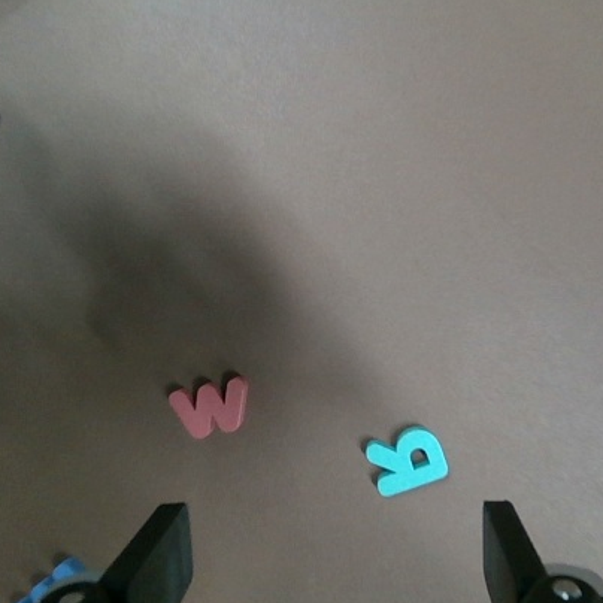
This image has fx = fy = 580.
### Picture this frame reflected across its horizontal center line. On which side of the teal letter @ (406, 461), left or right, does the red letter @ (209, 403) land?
Left

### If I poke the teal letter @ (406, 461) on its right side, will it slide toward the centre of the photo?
Yes

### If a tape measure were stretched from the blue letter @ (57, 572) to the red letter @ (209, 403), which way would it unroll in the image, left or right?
Right

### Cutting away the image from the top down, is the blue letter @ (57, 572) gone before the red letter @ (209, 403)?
No

